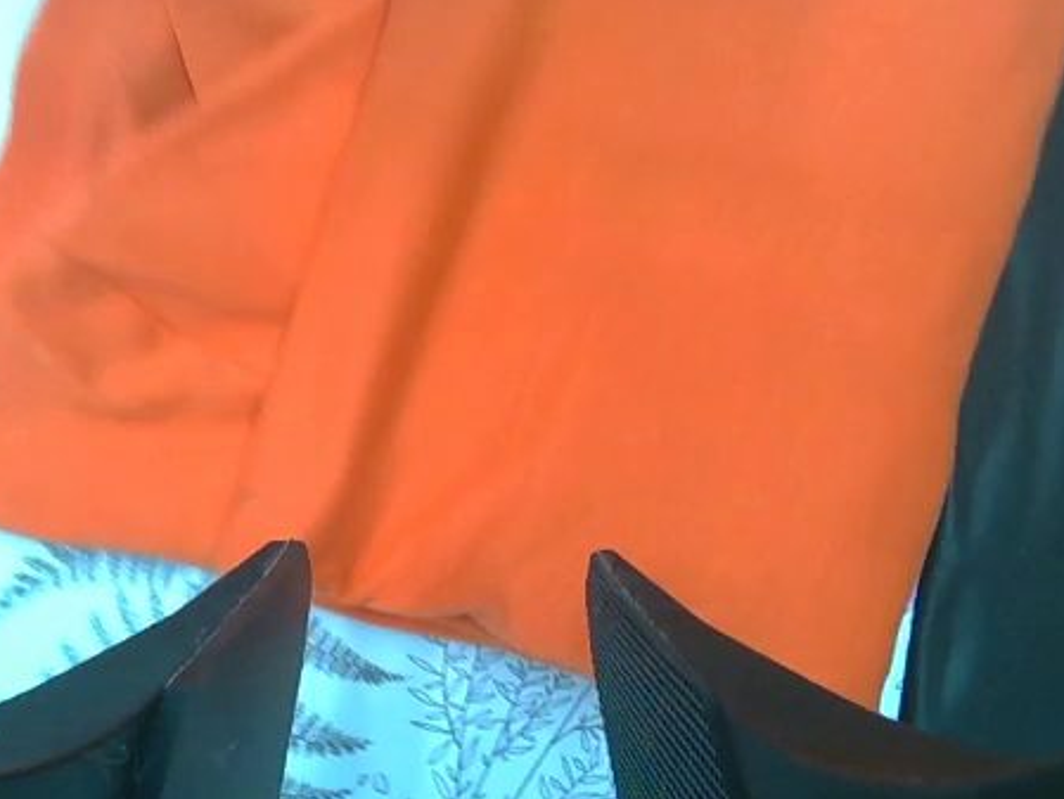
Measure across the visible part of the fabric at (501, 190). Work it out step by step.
Actual size ≈ 22.2 cm
Endpoints: (20, 74), (983, 306)
Size in the image = √((983 - 20)² + (306 - 74)²) = 991 px
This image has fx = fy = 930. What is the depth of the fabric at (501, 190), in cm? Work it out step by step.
Distance from the camera = focal length · actual size / size in the image = 930 · 22.2 / 991 = 20.8 cm
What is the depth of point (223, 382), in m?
0.21
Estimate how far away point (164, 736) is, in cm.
8.0
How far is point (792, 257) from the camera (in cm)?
19.7
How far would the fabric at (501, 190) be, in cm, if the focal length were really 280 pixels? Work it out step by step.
Distance from the camera = focal length · actual size / size in the image = 280 · 22.2 / 991 = 6.3 cm
